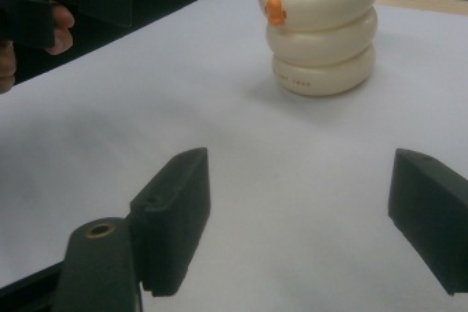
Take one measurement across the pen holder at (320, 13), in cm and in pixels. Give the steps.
Physical size ≈ 9.1 cm
Edge pixels: (268, 39), (372, 39)
Apparent size = 372 - 268 = 104 px
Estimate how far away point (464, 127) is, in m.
0.230
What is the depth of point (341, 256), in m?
0.175
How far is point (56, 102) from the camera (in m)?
0.369
